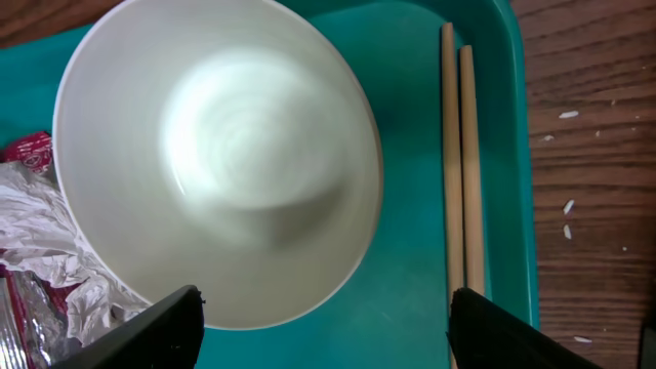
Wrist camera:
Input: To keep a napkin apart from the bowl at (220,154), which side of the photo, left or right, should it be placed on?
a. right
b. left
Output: a
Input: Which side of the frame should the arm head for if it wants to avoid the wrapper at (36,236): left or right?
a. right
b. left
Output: a
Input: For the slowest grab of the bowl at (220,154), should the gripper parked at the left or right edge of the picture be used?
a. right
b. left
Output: a
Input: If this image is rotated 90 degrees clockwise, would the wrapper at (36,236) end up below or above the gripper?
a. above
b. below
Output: a
